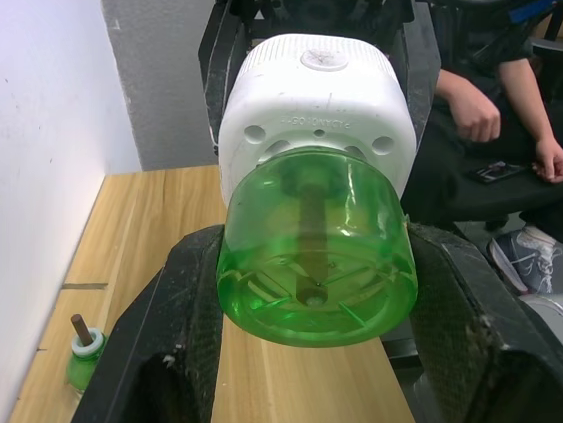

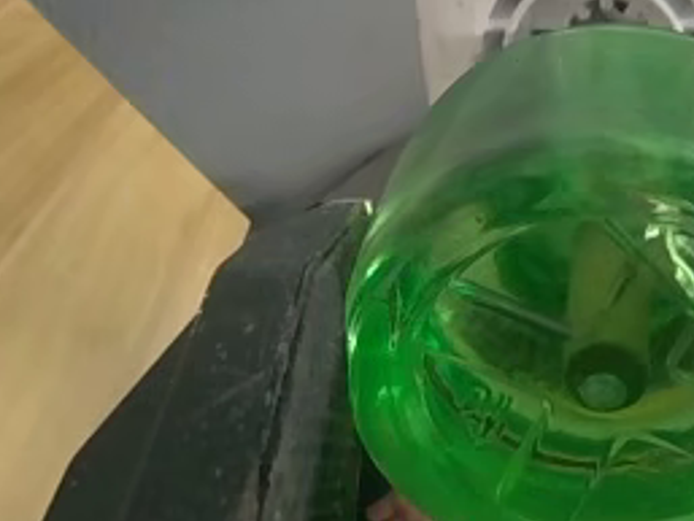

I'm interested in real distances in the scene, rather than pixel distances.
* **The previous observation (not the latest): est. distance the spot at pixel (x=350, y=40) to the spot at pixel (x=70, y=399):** 31.2 centimetres
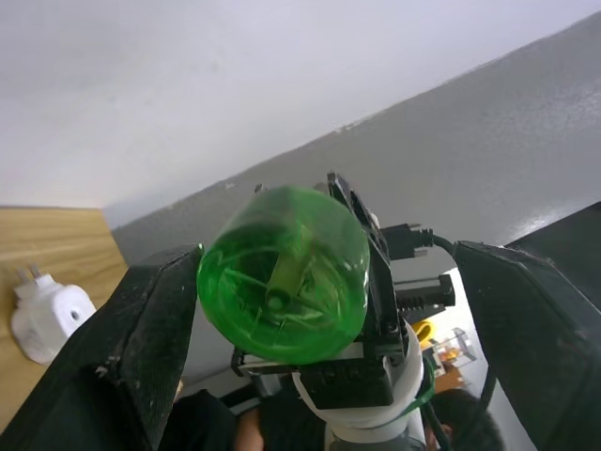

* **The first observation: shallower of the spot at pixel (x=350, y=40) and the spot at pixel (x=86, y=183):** the spot at pixel (x=350, y=40)
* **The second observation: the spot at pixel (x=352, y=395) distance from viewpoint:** 8.8 centimetres
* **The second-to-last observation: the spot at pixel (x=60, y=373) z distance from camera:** 45.0 centimetres
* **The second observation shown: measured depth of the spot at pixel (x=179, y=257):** 57.0 centimetres
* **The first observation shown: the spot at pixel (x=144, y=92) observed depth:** 69.5 centimetres
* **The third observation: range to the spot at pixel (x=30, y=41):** 17.9 centimetres
